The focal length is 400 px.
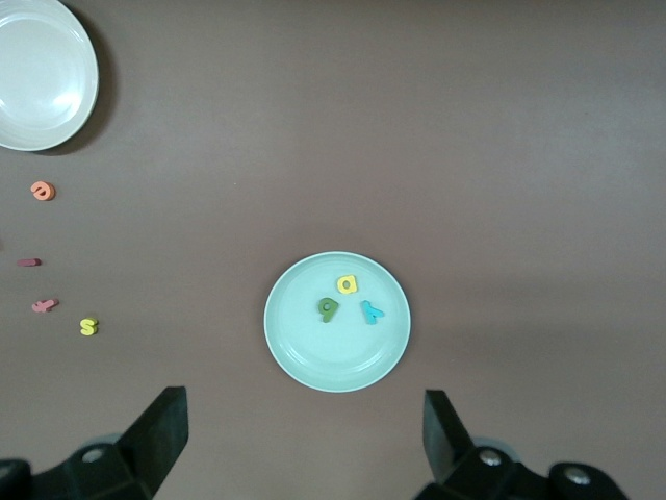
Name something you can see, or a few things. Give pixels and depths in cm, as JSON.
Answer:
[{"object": "green plate", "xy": [312, 355], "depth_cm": 57.5}]

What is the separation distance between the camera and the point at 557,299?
0.555 metres

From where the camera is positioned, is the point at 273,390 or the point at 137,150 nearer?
the point at 137,150

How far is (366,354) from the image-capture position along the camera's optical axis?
0.571 metres

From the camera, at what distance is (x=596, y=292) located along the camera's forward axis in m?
0.552

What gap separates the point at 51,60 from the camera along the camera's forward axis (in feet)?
1.712

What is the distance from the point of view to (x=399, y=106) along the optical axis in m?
0.524

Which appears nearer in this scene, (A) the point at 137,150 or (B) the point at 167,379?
(A) the point at 137,150

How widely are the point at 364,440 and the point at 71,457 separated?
55.3 centimetres

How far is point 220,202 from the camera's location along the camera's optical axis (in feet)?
1.806

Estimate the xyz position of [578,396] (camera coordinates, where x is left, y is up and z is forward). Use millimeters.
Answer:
(-349, -208, 574)

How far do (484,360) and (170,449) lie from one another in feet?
1.706

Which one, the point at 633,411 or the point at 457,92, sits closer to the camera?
the point at 457,92

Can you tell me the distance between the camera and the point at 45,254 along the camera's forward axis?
57.0 centimetres

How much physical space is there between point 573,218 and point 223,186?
0.476m

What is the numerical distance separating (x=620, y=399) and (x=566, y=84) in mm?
445

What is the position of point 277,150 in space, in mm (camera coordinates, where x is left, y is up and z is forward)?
(78, 135, 538)

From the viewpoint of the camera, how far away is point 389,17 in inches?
20.03
